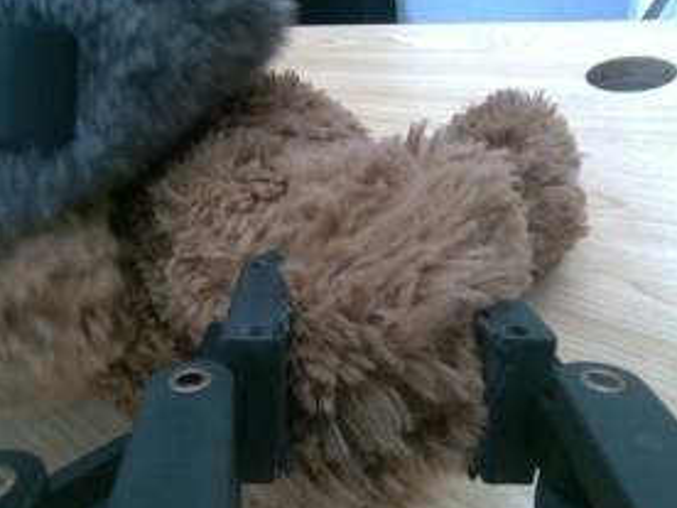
- Relative to the camera, is pixel (74,403) nearer than pixel (455,180)?
- no
- Relative to the camera, is pixel (69,369) nearer than pixel (192,501)?
- no
- Relative to the camera, is pixel (290,143) nearer than pixel (631,352)?
- yes
- What's the distance from my viewpoint to pixel (298,290)? Round it. Write numbers in words.
- nine centimetres
- what's the real distance pixel (69,369) to pixel (192,501)
Round it. Write numbers in words.
- ten centimetres
